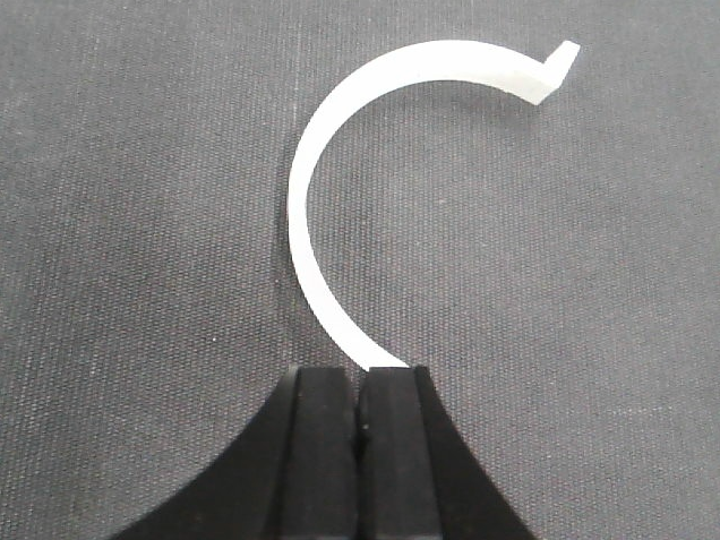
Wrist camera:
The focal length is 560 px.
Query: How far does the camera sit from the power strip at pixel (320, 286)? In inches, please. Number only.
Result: not in frame
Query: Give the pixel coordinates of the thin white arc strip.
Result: (298, 213)
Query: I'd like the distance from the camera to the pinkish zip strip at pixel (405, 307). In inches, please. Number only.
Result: not visible
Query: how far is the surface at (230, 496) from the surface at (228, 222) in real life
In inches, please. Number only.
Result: 7.3
